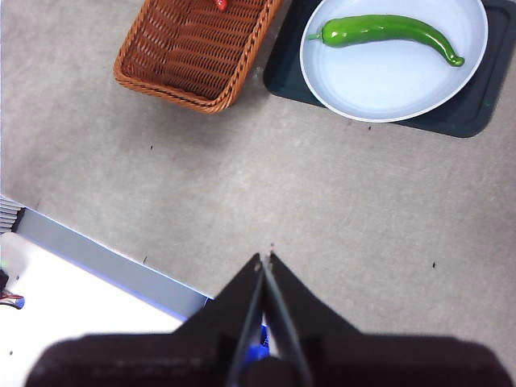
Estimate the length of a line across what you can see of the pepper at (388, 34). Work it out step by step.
Actual size ≈ 14.0 cm
Opposite edges: (324, 24), (450, 44)
Size in the image = √((450 − 324)² + (44 − 24)²) = 128 px
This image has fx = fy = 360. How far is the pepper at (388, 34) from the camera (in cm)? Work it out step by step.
Distance from the camera = focal length × actual size ÷ size in the image = 360 × 14.0 ÷ 128 = 39.4 cm
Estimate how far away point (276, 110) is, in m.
0.467
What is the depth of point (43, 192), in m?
0.563
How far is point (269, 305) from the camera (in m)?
0.110
